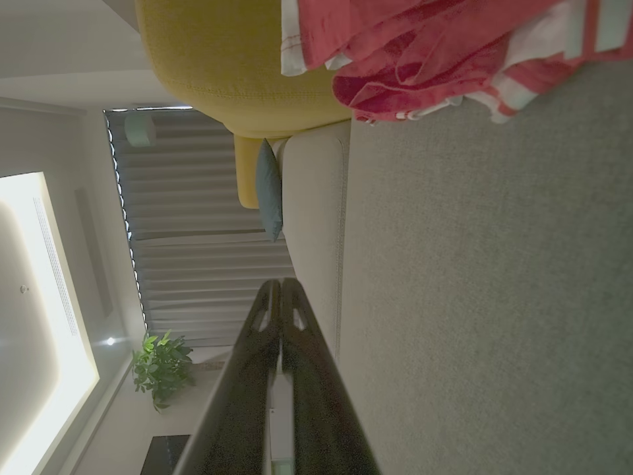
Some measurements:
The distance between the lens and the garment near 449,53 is 0.5 feet.
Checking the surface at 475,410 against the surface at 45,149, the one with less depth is the surface at 475,410.
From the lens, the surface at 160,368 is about 10.5 feet away.
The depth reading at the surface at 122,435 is 9.1 feet.
